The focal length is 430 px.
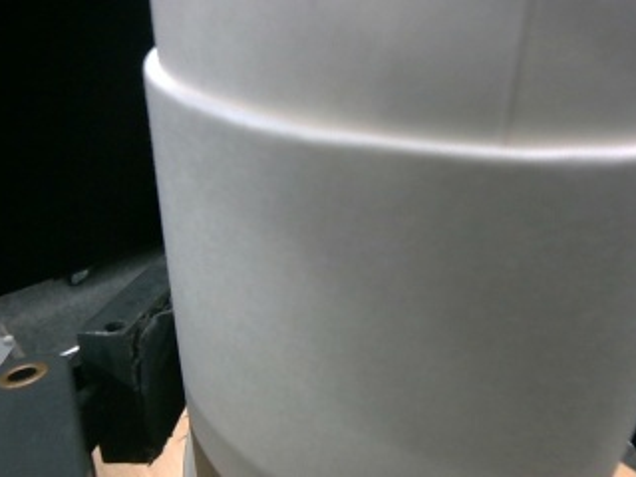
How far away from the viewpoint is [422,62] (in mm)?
33

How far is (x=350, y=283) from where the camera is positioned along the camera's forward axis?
42mm

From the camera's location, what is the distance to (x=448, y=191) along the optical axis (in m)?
0.036

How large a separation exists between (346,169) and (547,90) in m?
0.017

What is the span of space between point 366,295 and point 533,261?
0.051ft

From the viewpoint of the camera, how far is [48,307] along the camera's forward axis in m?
1.528

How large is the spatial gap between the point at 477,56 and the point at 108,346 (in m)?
0.061

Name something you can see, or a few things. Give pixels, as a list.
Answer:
- cup wall (444, 299)

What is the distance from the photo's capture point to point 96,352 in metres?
0.065

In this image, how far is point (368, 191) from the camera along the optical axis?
3.7 centimetres

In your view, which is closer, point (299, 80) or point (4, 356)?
point (299, 80)

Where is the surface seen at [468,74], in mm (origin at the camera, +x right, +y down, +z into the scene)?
(12, -13, 33)

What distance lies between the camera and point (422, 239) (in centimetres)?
3.8

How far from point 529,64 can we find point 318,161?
18 mm

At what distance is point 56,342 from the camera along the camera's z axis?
1410 mm

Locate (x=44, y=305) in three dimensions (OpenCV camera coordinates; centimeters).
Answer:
(-93.3, 22.8, 153.8)
